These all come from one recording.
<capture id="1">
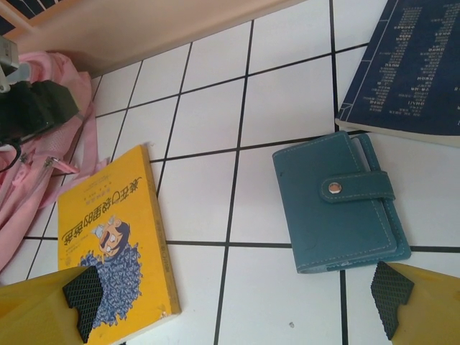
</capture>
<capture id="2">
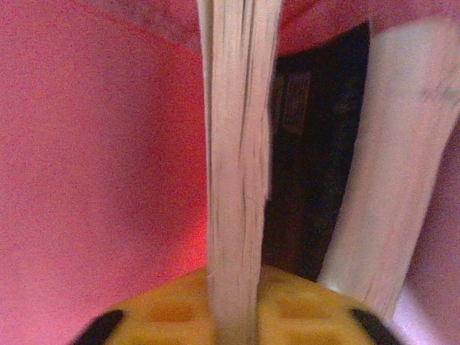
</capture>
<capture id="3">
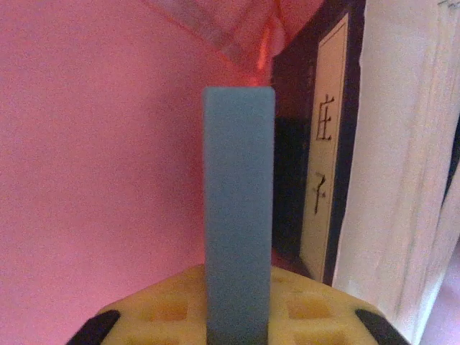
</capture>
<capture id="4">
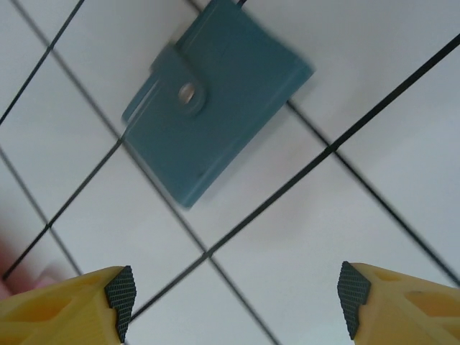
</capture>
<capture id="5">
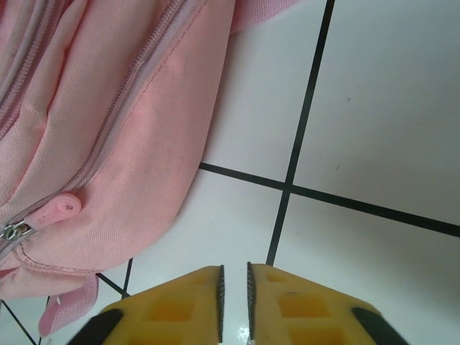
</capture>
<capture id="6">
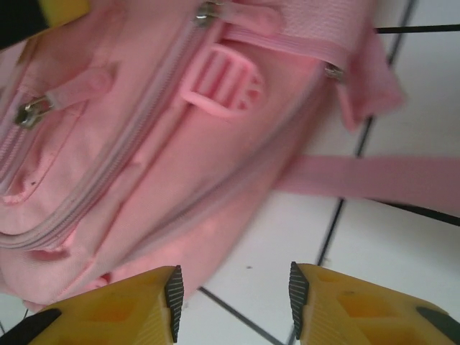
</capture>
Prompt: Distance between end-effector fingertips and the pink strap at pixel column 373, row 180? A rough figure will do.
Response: approx. 11 cm

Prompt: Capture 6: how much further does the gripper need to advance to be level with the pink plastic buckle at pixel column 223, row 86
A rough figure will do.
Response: approx. 8 cm

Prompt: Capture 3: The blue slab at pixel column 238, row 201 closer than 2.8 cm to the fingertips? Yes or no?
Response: no

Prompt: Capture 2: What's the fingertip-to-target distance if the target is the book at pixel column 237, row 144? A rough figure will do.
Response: approx. 5 cm

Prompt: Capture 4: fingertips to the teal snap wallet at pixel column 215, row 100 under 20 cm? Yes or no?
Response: yes

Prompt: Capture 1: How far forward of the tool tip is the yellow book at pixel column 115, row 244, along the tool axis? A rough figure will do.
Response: approx. 17 cm

